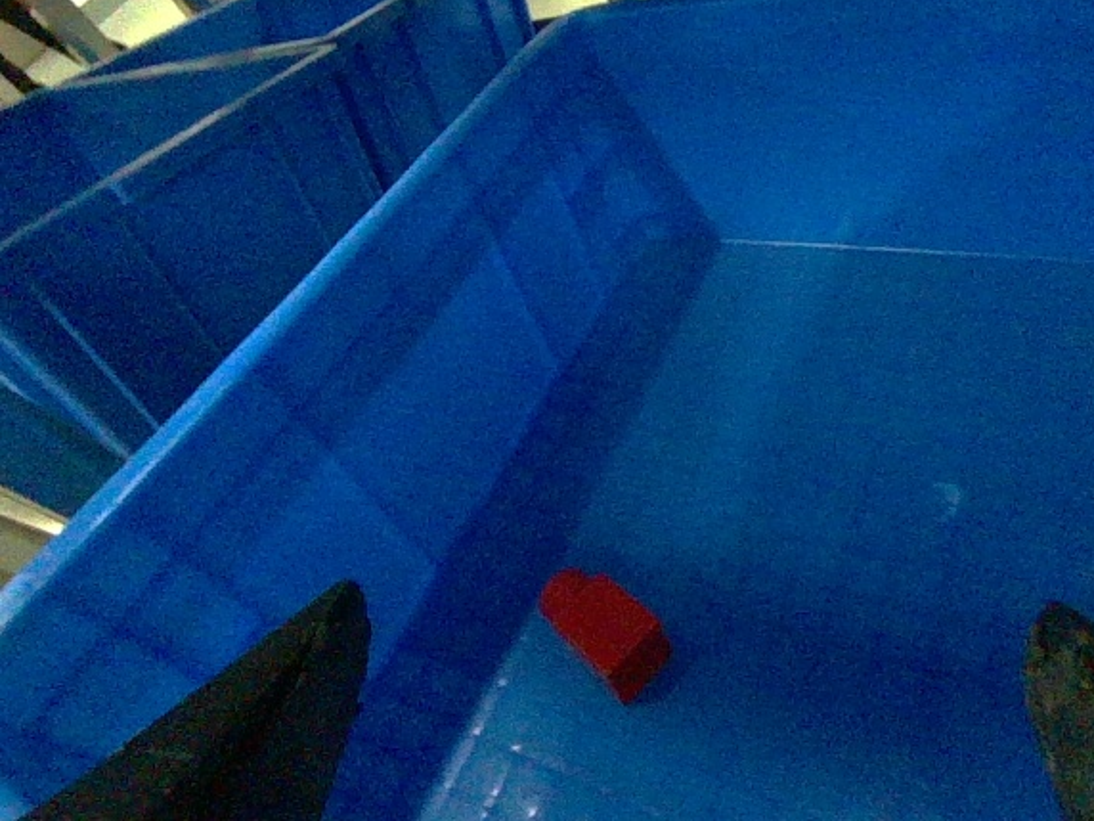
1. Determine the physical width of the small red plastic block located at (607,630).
Around 3.3 cm across.
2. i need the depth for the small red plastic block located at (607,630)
Looks like 33.1 cm.
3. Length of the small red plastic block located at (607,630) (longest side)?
It comes to about 6.4 cm.
